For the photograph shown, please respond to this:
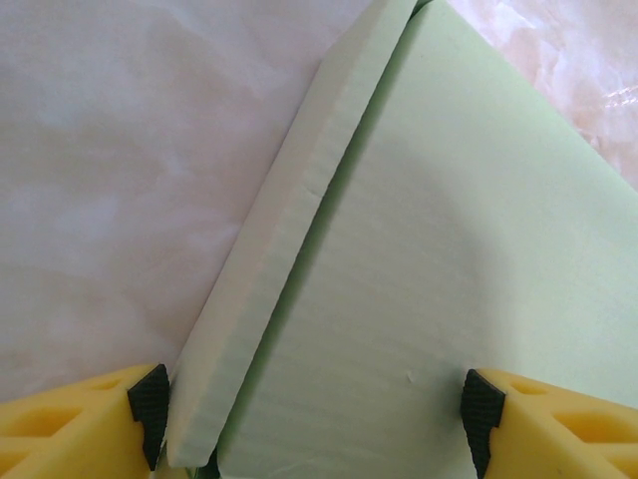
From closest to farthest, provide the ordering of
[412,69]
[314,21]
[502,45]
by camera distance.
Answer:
[412,69], [314,21], [502,45]

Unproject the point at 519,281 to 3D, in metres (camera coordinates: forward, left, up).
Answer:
(0.102, -0.054, -0.010)

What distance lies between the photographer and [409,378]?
8.9 centimetres

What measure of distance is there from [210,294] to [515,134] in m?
0.089

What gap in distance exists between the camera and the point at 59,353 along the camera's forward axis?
0.089 meters

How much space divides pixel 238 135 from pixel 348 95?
37 mm

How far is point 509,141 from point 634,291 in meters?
0.074

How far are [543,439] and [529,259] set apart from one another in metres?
0.053

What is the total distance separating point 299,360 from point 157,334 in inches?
1.64

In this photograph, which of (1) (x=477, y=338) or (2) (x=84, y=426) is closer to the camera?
(2) (x=84, y=426)

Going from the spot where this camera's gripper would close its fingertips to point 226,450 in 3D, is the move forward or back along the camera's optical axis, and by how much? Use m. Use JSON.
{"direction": "back", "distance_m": 0.020}

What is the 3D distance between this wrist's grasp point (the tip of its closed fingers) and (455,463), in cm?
4.1

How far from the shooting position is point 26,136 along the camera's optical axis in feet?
0.278

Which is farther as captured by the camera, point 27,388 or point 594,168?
point 594,168

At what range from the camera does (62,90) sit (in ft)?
0.286

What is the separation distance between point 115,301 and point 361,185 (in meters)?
0.064

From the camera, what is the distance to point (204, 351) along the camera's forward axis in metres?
0.081

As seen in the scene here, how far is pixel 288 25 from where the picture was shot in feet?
0.359

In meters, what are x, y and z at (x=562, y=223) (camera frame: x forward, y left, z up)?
(0.110, -0.071, 0.006)

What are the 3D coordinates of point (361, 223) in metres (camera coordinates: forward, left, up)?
(0.080, -0.010, 0.004)

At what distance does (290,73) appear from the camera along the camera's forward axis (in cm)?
11.0

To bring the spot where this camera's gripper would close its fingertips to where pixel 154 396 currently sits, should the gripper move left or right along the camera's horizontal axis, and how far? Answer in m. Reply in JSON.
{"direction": "left", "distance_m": 0.036}

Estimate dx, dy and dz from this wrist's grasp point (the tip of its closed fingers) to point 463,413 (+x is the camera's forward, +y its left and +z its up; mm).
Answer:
(1, -36, -7)

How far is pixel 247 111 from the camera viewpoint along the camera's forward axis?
105 mm

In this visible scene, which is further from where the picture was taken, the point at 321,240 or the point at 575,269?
the point at 575,269

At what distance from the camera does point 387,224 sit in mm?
83

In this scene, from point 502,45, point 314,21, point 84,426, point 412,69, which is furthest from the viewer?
point 502,45
